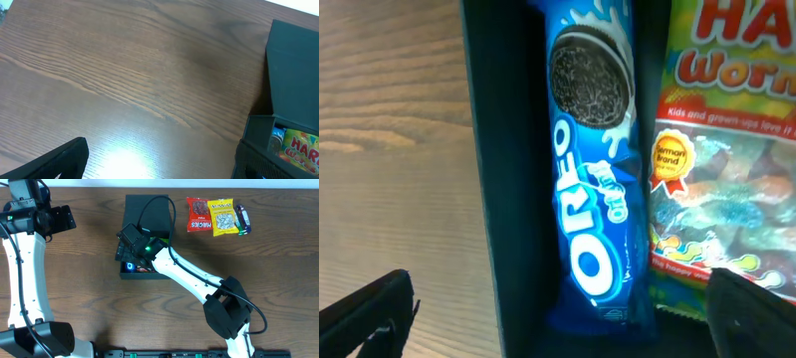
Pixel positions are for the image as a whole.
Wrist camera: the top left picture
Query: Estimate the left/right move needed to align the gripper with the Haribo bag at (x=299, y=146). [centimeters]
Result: Right by 28.7 centimeters.
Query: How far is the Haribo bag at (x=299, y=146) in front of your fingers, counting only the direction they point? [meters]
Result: 0.176 meters.
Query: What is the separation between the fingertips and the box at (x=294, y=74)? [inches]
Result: 15.5 inches.
